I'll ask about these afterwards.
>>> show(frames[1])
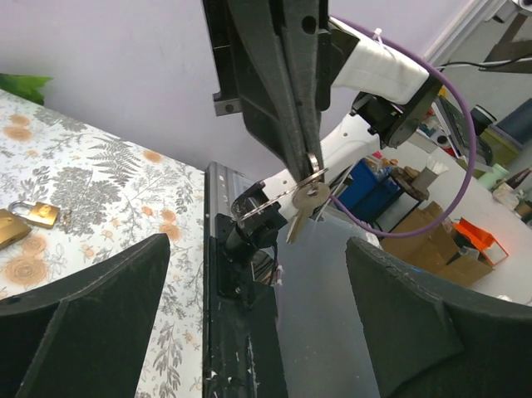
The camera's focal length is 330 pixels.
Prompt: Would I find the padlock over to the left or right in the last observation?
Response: left

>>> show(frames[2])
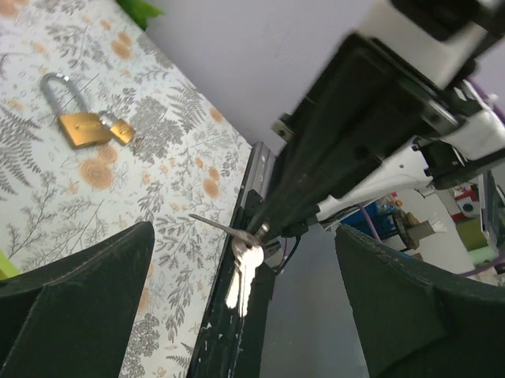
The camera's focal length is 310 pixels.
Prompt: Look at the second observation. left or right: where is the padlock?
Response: left

